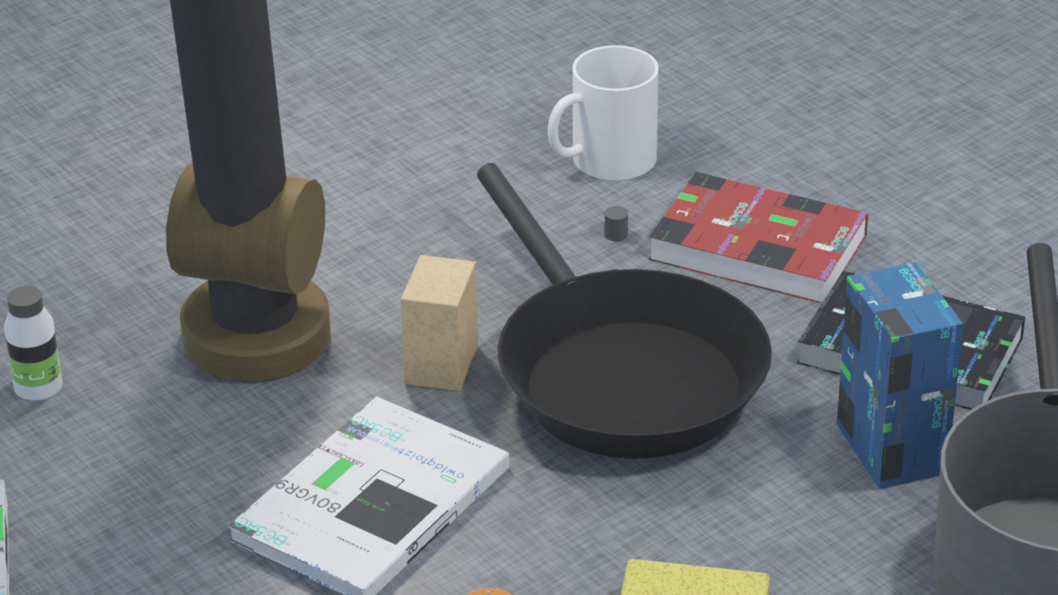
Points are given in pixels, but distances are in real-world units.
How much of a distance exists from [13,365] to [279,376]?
23.2 cm

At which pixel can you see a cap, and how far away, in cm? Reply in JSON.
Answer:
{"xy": [616, 223], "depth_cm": 252.9}

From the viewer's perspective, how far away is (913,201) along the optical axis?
259.0cm

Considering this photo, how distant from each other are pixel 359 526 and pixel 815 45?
901 millimetres

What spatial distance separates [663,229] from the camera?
250.9 cm

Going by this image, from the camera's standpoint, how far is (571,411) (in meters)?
2.33

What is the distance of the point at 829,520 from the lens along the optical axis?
87.12 inches

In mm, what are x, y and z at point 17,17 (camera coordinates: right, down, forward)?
(-556, -304, 2896)

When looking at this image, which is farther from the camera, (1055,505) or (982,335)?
(982,335)

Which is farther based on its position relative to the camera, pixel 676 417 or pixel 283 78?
pixel 283 78

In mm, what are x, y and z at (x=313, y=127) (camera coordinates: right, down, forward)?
(-219, -173, 2711)

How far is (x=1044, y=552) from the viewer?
6.604ft

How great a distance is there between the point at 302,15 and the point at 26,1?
30.7 cm

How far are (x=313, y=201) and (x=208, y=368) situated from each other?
0.18m

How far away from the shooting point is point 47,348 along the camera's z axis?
233.1 centimetres

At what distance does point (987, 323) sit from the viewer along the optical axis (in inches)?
93.99

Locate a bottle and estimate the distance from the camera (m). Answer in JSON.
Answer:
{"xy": [32, 345], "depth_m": 2.321}

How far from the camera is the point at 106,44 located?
9.342 ft

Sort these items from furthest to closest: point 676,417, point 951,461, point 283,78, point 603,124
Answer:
point 283,78
point 603,124
point 676,417
point 951,461
